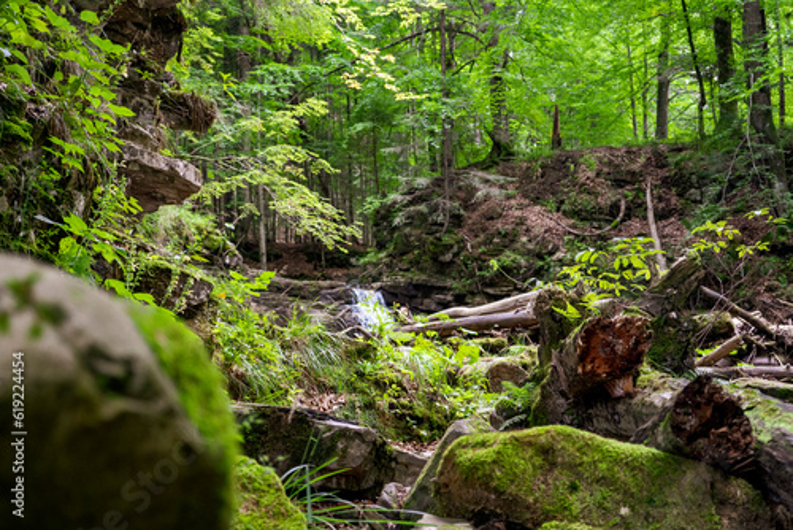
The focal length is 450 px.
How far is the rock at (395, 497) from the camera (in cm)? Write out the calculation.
Endpoints: (399, 483), (386, 508)
Actual size ≈ 16.1 cm
Size in the image = √((399 − 386)² + (508 − 483)²) = 28 px
Distance from the camera = focal length × actual size ÷ size in the image = 450 × 16.1 ÷ 28 = 258.8 cm
